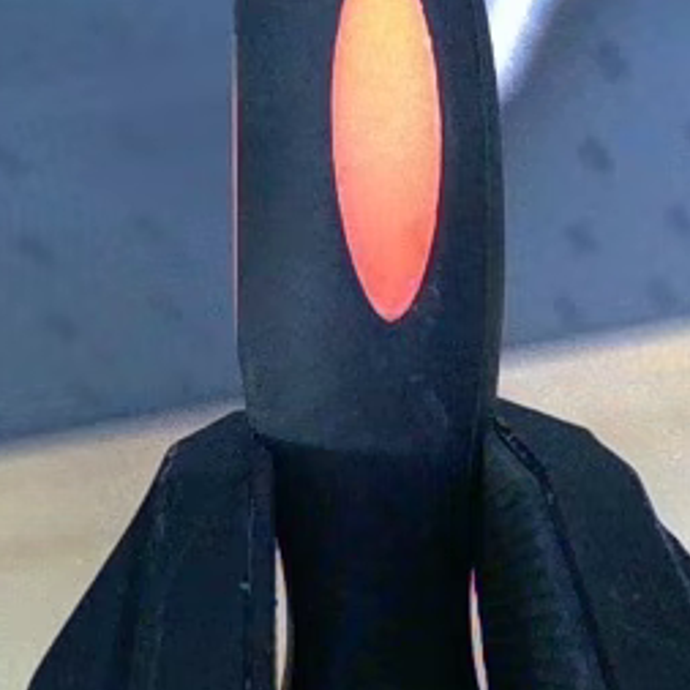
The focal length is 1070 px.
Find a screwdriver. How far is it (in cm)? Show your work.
Location: (369, 312)
Edge pixels: (251, 419), (485, 414)
Apparent size = √((485 − 251)² + (419 − 414)²) = 234 px
Actual size ≈ 1.9 cm
Depth = focal length × actual size / apparent size = 1070 × 1.9 / 234 = 8.7 cm
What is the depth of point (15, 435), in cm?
27.1
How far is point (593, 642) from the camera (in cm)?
6.7
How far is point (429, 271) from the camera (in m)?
0.086
